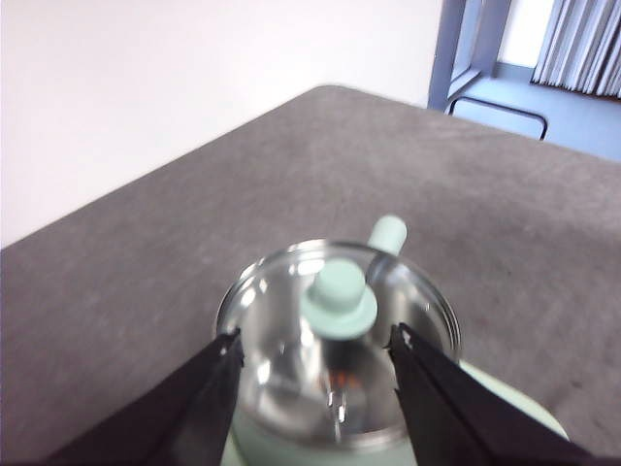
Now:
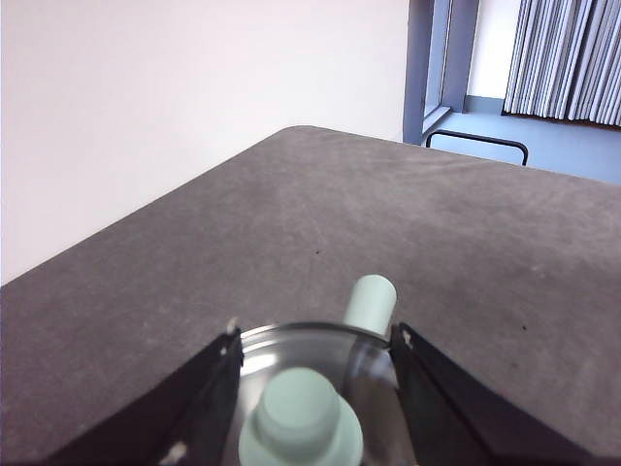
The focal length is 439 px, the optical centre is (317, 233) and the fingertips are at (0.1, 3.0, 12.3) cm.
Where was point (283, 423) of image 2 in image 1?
[331, 287]
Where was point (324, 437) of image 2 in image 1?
[354, 301]
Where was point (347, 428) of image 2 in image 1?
[368, 302]
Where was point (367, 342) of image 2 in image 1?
[384, 258]
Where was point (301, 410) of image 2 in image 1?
[342, 281]
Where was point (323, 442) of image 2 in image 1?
[353, 304]
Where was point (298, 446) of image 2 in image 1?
[338, 302]
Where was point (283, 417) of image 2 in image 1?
[332, 283]
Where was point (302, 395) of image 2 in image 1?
[344, 273]
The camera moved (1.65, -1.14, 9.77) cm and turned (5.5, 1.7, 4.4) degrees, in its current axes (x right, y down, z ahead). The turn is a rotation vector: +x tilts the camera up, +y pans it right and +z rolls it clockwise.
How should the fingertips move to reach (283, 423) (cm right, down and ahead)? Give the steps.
In image 1: (331, 287)
Lens distortion: small
Without the rotation = (331, 287) rotated by (-5.5, -1.7, -4.4) degrees = (324, 330)
Parallax in y = 330 − 423 = -93 px
Pixels from centre = 330 − 233 = 97 px
Depth = (focal length × move down − pixels from centre × move ahead) ÷ parallax = (439 × (-1.14) − 97 × 9.77) ÷ (-93) = (-500.46 − 947.69) ÷ (-93) = -1448.15 ÷ (-93) = 15.6 cm
Right of the camera = (x − centre x) × depth ÷ focal length = (283 − 317) × 15.6 ÷ 439 = -1.2 cm
Down from the camera = (y − centre y) × depth ÷ focal length = (423 − 233) × 15.6 ÷ 439 = 6.8 cm
From the fingertips = (right, down, depth) − fingertips = (-1.2, 6.8, 15.6) − (0.1, 3.0, 12.3) = (-1.3, 3.8, 3.3) cm
Is that point where the fingertips would close? no
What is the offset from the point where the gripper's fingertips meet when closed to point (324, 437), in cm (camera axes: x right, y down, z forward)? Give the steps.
In image 1: (354, 301)
Lens distortion: small
Without the rotation = (354, 301) rotated by (-5.5, -1.7, -4.4) degrees = (348, 342)
Parallax in y = 342 − 437 = -95 px
Pixels from centre = 342 − 233 = 109 px
Depth = (focal length × move down − pixels from centre × move ahead) ÷ parallax = (439 × (-1.14) − 109 × 9.77) ÷ (-95) = (-500.46 − 1064.93) ÷ (-95) = -1565.39 ÷ (-95) = 16.5 cm
Right of the camera = (x − centre x) × depth ÷ focal length = (324 − 317) × 16.5 ÷ 439 = 0.3 cm
Down from the camera = (y − centre y) × depth ÷ focal length = (437 − 233) × 16.5 ÷ 439 = 7.7 cm
From the fingertips = (right, down, depth) − fingertips = (0.3, 7.7, 16.5) − (0.1, 3.0, 12.3) = (0.2, 4.7, 4.2) cm
Is that point where the fingertips would close? no
